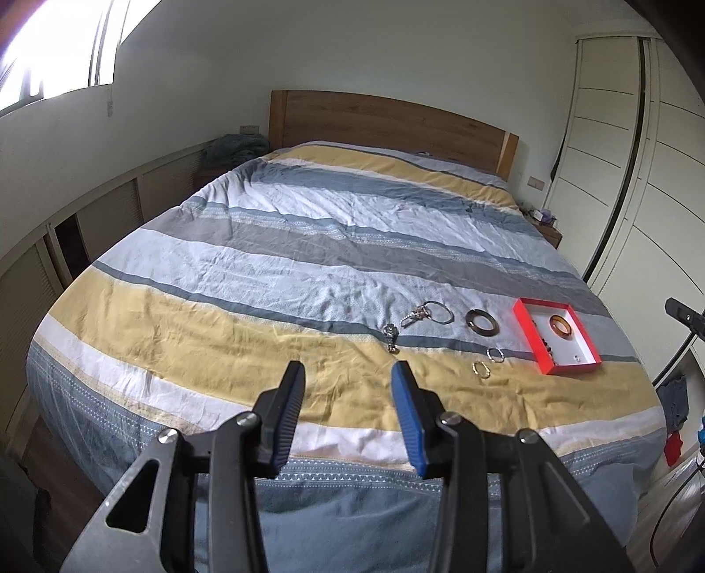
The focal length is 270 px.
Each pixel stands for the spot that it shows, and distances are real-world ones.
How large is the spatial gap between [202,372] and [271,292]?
213 millimetres

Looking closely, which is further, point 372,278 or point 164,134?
point 164,134

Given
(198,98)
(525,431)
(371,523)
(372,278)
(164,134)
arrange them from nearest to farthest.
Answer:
(525,431) < (371,523) < (372,278) < (164,134) < (198,98)

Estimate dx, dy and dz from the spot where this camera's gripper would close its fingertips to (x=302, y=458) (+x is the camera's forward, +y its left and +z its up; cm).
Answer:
(15.3, 5.6, -16.1)

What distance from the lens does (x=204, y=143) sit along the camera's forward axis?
154.6cm

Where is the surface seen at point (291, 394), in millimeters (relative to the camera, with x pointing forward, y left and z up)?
(95, 21, -37)

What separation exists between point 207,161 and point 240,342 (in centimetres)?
178.7

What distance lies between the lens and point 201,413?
30.0cm

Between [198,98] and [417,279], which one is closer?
[417,279]

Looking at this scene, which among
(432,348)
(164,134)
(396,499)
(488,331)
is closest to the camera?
(396,499)

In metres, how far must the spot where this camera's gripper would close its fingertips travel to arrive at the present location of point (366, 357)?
0.30

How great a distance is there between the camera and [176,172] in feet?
4.52

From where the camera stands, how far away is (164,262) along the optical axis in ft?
1.71

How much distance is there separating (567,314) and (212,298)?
86.1cm

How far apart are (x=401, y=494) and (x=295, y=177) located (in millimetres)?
1272

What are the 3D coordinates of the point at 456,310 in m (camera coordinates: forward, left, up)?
(0.556, -0.233, -0.030)

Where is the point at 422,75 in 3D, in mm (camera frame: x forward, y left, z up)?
(1385, -520, 1561)

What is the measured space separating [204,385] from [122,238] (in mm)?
1352

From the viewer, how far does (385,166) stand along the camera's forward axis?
1.42 m

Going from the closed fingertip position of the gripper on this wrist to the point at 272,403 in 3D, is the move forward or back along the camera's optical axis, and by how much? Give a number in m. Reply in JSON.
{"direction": "back", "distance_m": 0.043}

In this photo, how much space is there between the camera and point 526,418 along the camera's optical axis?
356 millimetres

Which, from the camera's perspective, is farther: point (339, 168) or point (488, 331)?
point (339, 168)

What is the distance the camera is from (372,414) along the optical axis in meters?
0.35

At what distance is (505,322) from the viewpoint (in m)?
0.54

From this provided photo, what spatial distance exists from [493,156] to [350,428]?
2099 mm

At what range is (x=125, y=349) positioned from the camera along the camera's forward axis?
332 millimetres

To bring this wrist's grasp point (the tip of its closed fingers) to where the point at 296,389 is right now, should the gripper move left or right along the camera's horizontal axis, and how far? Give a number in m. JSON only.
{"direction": "left", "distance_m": 0.021}
